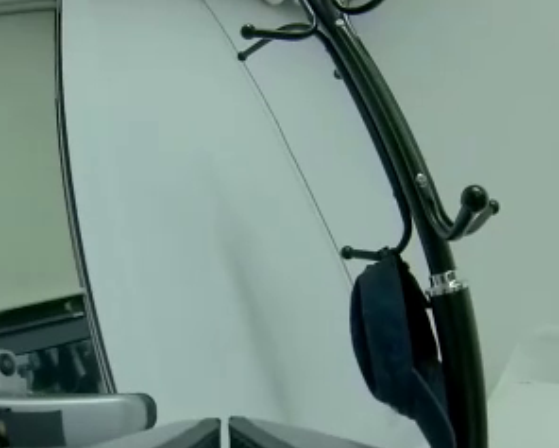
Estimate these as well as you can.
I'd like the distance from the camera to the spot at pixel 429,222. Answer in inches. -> Somewhere near 13.3 inches.
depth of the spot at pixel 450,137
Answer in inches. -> Estimated at 54.8 inches.
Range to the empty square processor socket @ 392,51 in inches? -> I can't spot any empty square processor socket.
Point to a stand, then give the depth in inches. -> 410,218, 14.9 inches
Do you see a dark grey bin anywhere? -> No
